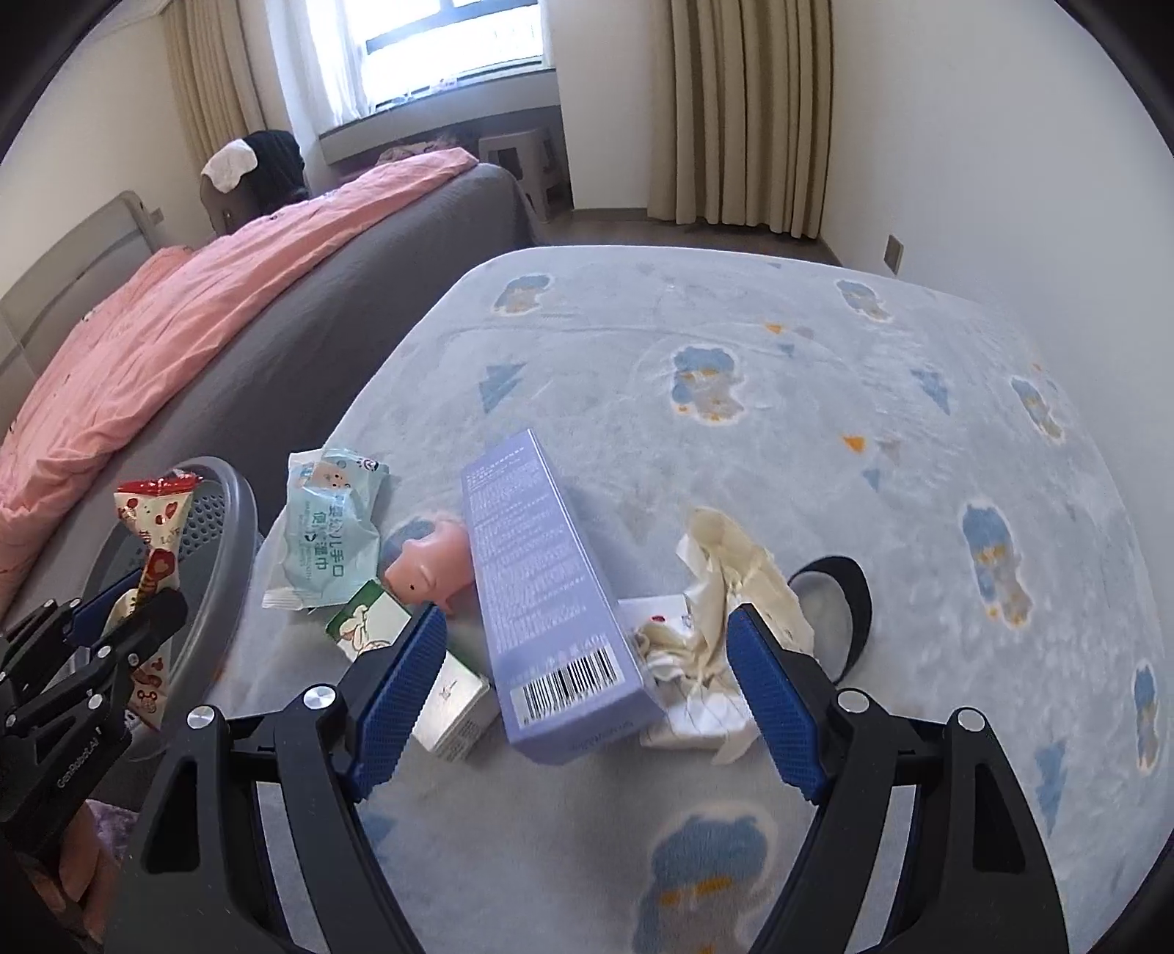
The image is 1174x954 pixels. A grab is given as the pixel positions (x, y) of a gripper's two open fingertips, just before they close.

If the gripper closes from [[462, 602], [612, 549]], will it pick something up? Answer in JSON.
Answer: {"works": true}

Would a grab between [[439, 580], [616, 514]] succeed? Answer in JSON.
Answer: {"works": true}

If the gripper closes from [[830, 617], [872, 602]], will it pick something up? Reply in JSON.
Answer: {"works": true}

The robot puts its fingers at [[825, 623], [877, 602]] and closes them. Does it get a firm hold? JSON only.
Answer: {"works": true}

